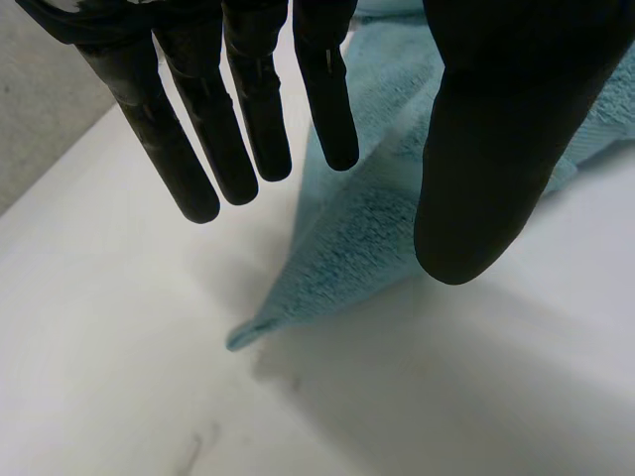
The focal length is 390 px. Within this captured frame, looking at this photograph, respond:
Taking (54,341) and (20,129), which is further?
(20,129)

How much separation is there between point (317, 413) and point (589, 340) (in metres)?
0.173

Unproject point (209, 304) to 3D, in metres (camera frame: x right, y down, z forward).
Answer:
(-0.090, 0.053, 0.322)

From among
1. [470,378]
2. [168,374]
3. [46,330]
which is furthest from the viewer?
[46,330]

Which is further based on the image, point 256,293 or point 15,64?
point 15,64

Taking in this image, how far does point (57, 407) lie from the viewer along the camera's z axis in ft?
1.012

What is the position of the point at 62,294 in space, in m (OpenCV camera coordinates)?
(-0.250, 0.051, 0.376)

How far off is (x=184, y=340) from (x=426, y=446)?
194mm

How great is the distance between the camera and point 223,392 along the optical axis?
0.279 meters

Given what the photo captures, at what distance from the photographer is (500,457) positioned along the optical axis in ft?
0.703

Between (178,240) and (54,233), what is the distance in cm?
18.3

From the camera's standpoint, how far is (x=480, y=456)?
217 millimetres

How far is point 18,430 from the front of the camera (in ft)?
1.009

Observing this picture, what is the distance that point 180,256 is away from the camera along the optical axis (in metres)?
0.359

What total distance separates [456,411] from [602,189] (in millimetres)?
184

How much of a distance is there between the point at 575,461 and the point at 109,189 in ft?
1.604

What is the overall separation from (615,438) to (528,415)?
1.61 inches

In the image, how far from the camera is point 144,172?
454 millimetres

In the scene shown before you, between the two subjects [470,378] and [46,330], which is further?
[46,330]

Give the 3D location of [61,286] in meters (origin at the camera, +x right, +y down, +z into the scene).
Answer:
(-0.255, 0.044, 0.383)

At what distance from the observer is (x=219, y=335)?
304 mm

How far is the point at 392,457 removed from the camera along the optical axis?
229 millimetres

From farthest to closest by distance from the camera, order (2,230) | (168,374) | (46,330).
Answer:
(2,230) → (46,330) → (168,374)
